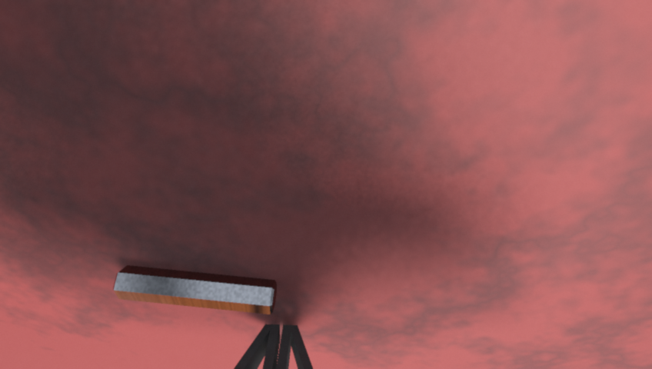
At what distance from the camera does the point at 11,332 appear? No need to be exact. 0.12 metres
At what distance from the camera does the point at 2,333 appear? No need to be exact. 0.12 metres
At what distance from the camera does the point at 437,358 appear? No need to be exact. 0.11 metres
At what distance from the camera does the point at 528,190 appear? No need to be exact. 0.06 metres
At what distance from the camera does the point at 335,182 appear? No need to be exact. 0.07 metres
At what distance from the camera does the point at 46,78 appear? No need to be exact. 0.06 metres
